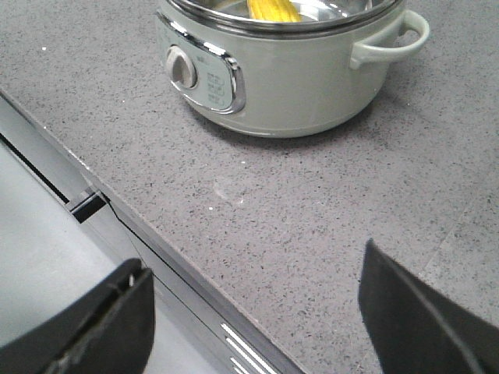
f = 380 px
distance camera to the yellow corn cob: 38.2 centimetres
gripper-frame vertical shift to the knob: Up by 4.0 centimetres
hand lateral shift for the pot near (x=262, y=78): Right by 0.8 centimetres
the yellow corn cob side relative to gripper (left/right): Right
tool tip to the pot along axis: 23.4 centimetres
TCP to the knob along tool axis: 26.2 centimetres
lateral move to align with the knob: Left by 6.4 centimetres
